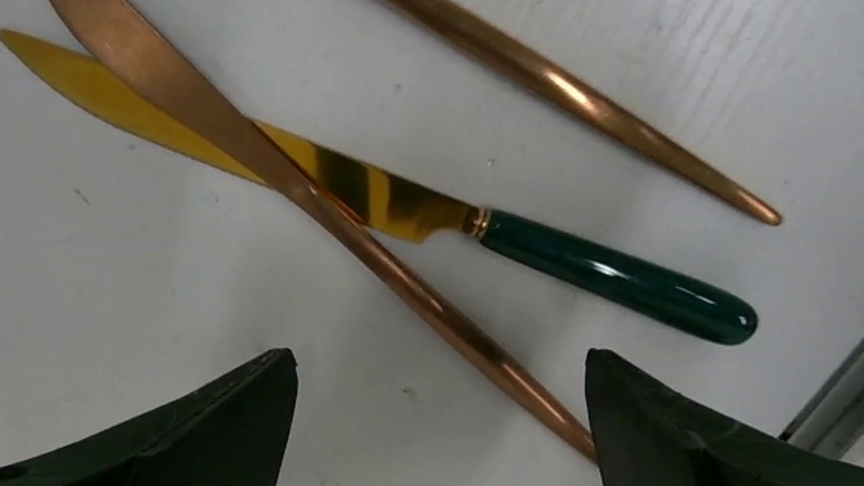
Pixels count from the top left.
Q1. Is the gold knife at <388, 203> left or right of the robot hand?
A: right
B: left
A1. B: left

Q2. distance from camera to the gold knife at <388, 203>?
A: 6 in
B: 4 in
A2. A: 6 in

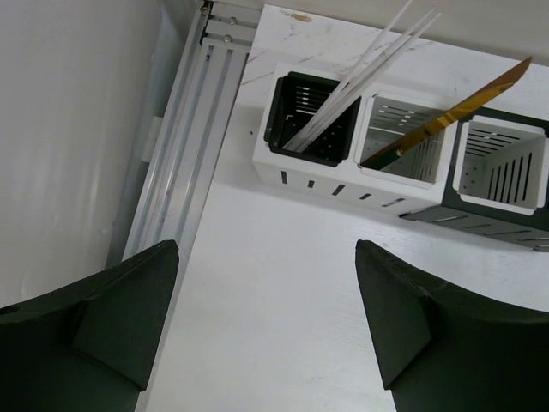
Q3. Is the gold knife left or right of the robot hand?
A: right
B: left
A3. A: right

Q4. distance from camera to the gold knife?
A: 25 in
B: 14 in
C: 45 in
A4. B: 14 in

